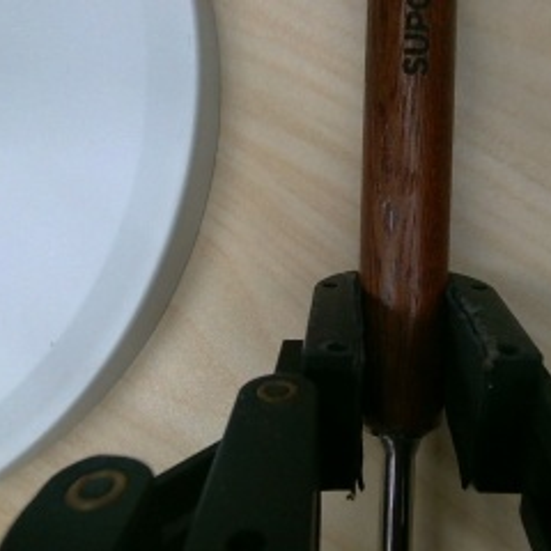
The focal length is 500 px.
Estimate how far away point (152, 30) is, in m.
0.108
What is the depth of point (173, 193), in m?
0.108
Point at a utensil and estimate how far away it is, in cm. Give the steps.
Position in the image: (407, 173)
Opposite edges: (361, 272), (446, 275)
Size in the image = sqrt((446 - 361)**2 + (275 - 272)**2) = 85 px
Real size ~ 1.4 cm
Depth = focal length * real size / size in the image = 500 * 1.4 / 85 = 8.2 cm
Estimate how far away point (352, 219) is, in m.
0.116
